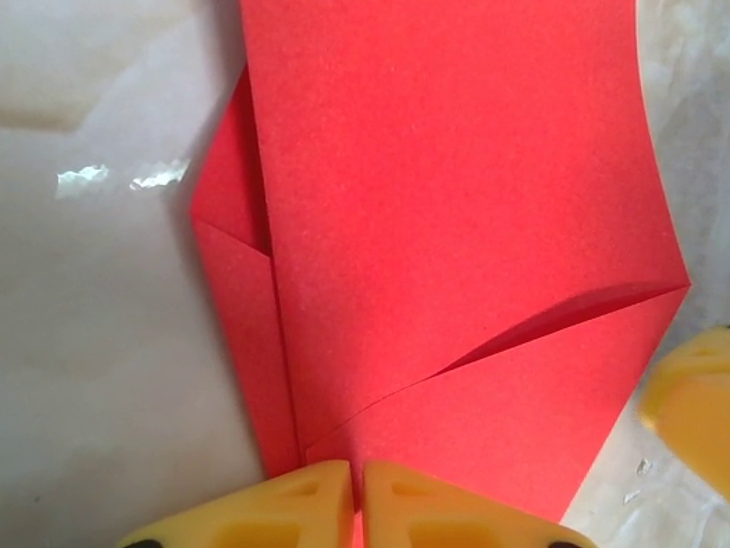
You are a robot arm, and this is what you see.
For alignment with the red paper at <472, 291>, the direction of travel is right.
To point right at the red paper at <472, 291>, the image-frame shift for the gripper is up.
The gripper's remaining advance to be level with the red paper at <472, 291> is 2.5 cm.
